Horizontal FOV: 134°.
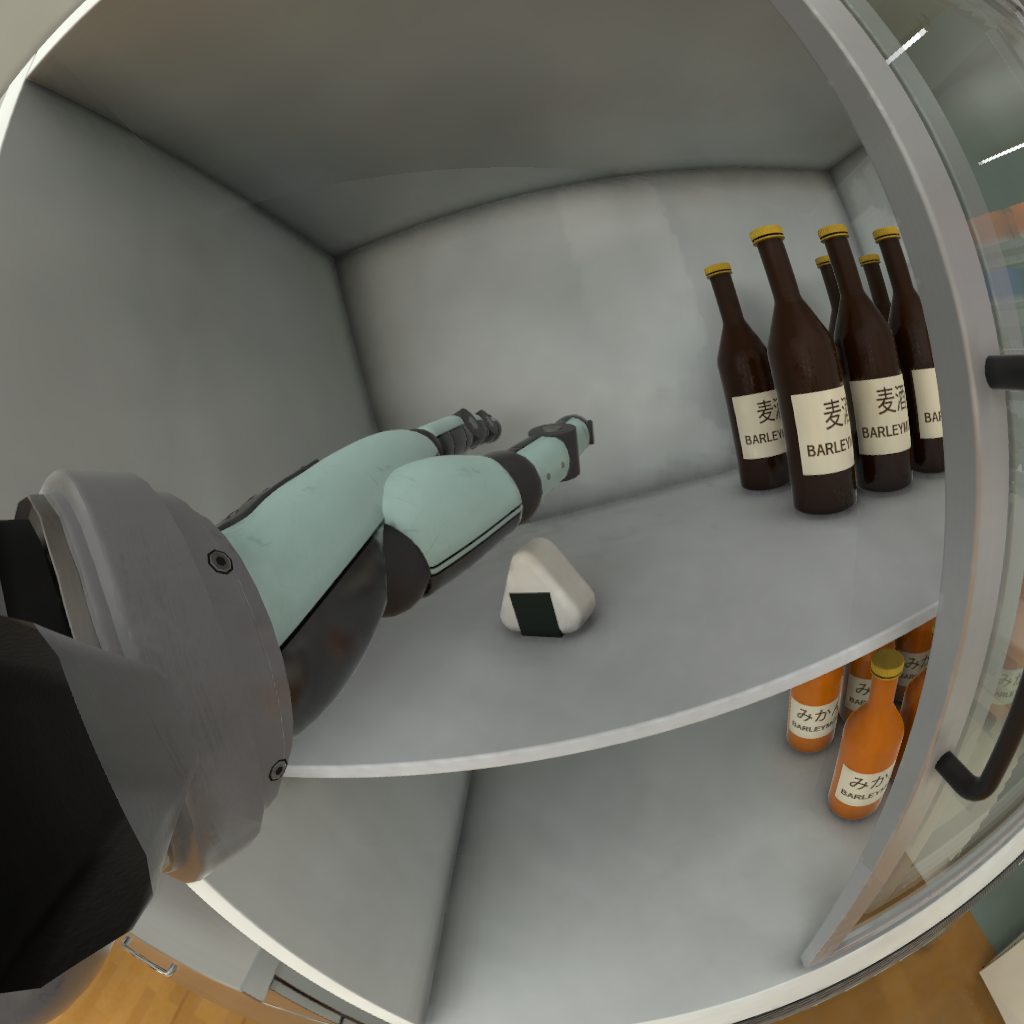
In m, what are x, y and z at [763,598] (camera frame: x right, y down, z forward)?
(0.158, 0.054, 0.242)

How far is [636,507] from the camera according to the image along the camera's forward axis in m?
0.528

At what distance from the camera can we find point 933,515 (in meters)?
0.238

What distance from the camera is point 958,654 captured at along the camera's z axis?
3.37 inches

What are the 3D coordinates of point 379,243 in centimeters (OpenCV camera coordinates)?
(-19.0, -38.4, 52.8)

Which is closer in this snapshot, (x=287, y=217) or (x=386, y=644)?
(x=386, y=644)

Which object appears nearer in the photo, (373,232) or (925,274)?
(925,274)

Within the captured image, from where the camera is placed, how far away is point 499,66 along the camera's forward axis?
0.772ft

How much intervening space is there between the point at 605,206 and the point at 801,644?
1.926 feet

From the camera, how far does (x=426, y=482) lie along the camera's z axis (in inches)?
3.80

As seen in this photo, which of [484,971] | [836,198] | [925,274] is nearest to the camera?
[925,274]

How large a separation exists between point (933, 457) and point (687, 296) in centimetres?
38.1

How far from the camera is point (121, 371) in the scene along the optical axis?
174 mm

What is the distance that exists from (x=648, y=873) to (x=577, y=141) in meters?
0.815

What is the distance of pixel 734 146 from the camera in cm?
40.2

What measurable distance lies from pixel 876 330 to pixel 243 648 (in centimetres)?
46.1

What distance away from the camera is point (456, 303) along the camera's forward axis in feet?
1.788

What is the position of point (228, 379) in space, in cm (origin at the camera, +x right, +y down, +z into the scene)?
(-22.0, -10.3, 28.1)

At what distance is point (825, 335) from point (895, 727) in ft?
1.158

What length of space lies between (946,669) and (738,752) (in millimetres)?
460

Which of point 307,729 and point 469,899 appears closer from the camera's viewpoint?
point 307,729

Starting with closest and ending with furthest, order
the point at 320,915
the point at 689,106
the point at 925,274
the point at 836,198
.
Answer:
the point at 925,274 < the point at 320,915 < the point at 689,106 < the point at 836,198

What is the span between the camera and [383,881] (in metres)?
0.272
